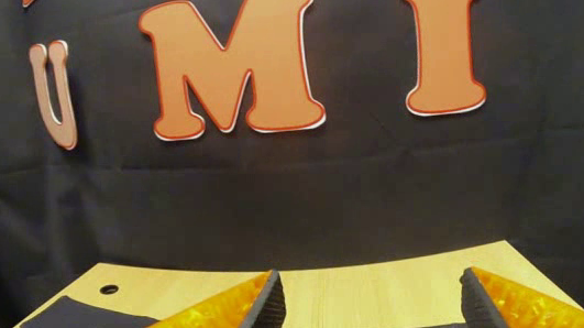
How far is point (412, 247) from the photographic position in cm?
67.8

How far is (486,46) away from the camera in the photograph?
48.9 centimetres

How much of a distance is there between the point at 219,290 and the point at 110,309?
0.822ft

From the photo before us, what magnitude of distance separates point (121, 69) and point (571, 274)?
1100mm

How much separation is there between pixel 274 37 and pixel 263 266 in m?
0.513

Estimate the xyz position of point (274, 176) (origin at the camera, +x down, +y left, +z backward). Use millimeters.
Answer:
(26, 32, -628)

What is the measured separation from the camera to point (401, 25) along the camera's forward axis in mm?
496

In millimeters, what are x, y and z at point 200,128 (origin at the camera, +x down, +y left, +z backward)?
(-66, 161, -600)

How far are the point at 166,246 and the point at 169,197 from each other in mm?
145

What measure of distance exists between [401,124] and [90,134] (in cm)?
60.4

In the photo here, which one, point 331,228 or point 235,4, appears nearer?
point 235,4

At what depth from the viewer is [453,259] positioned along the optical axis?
0.643 metres

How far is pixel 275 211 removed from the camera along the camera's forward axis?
66.0cm

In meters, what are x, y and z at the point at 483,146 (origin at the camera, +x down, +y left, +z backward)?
(-0.029, -0.345, -0.573)

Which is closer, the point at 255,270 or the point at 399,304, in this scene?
the point at 399,304

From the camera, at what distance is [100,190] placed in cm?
68.8

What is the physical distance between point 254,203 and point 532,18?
0.632m

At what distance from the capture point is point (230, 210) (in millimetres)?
669

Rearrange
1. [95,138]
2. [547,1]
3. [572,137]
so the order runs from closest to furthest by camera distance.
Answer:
[547,1] → [572,137] → [95,138]

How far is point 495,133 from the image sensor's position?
55.9cm

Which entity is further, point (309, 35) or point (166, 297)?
point (166, 297)

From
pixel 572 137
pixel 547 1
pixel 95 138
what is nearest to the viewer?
pixel 547 1

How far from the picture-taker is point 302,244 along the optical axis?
691 mm
